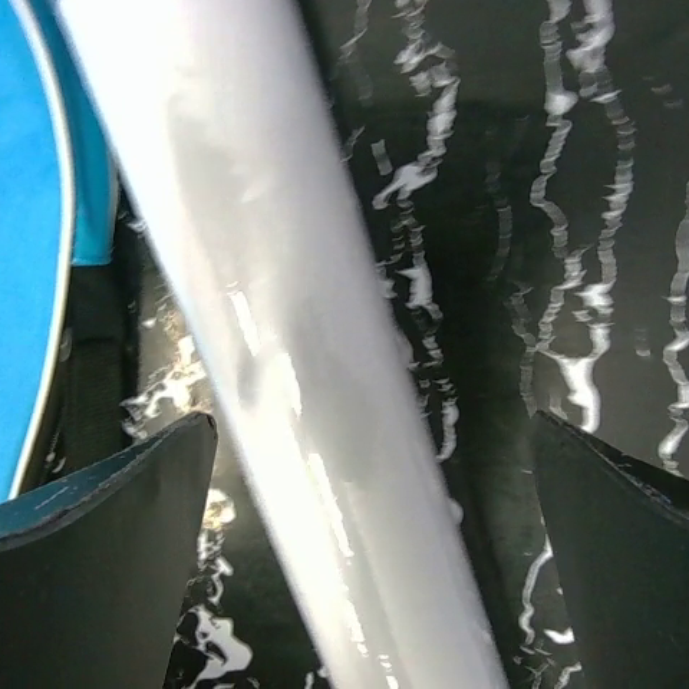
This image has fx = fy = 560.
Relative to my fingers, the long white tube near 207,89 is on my left.
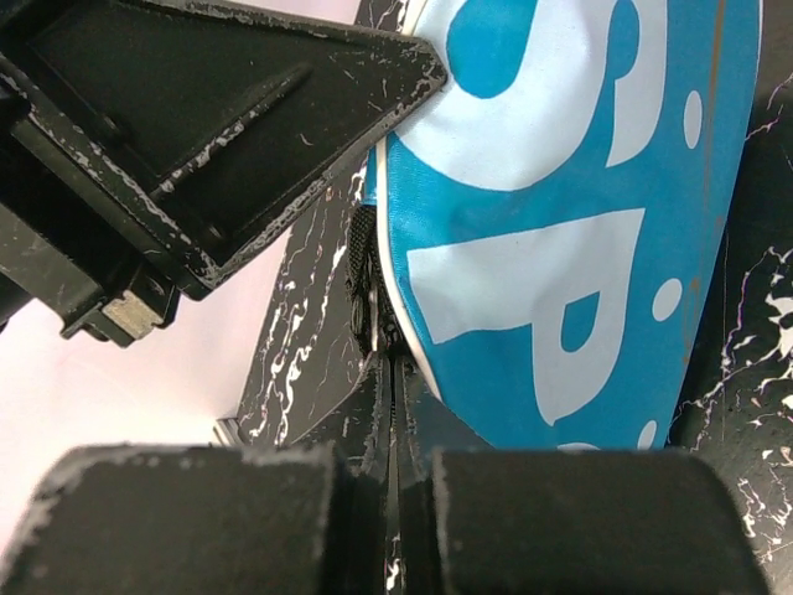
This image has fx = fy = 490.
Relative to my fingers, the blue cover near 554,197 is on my right.
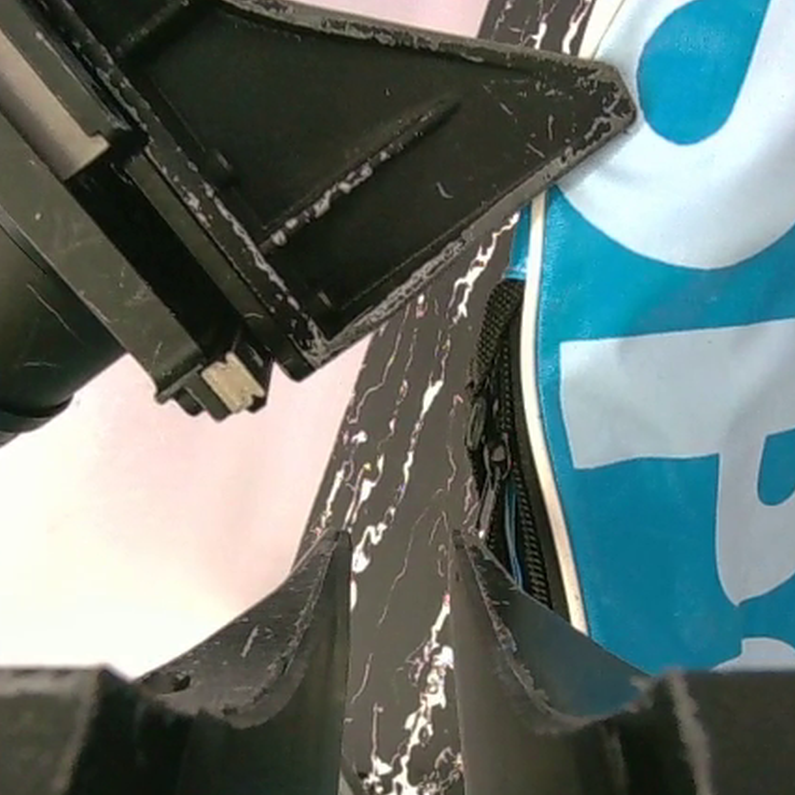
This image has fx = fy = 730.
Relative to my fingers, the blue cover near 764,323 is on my right.
